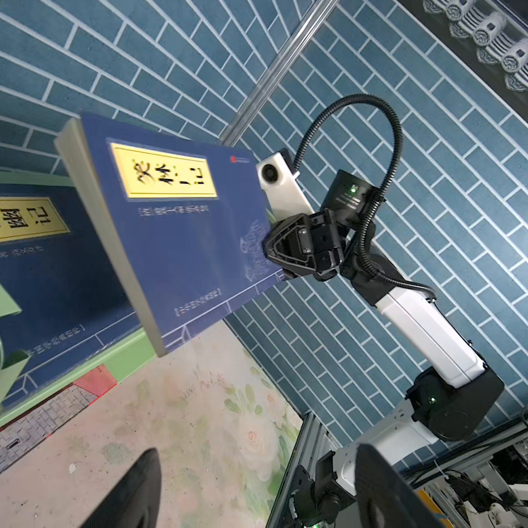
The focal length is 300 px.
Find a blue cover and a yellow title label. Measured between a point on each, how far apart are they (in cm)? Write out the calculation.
Blue cover: pixel (55, 274), depth: about 20.9 cm
Yellow title label: pixel (157, 174), depth: about 19.8 cm
Gap across the image: about 9.6 cm
Depth gap = 20.9 - 19.8 = 1.1 cm
Distance = sqrt(gap across the image^2 + depth gap^2) = sqrt(9.6^2 + 1.1^2) = 9.7 cm
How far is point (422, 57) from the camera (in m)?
0.676
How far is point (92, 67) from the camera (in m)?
0.475
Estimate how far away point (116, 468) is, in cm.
45.4
